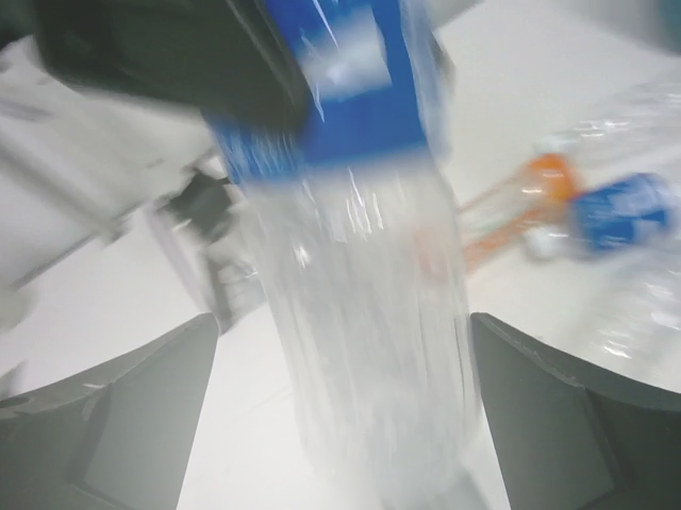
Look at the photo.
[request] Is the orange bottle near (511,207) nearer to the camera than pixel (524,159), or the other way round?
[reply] the orange bottle near (511,207)
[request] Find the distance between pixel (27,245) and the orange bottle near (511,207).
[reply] 90.2 centimetres
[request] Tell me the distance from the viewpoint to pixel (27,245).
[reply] 82.8 centimetres
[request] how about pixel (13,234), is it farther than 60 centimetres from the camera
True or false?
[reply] true
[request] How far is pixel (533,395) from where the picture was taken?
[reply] 9.7 centimetres
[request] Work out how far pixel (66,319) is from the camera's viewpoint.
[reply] 73.6 centimetres
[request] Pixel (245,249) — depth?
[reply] 57.4 centimetres
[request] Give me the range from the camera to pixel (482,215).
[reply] 42.7 centimetres
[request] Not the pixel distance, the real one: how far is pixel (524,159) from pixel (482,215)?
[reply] 14.2 centimetres
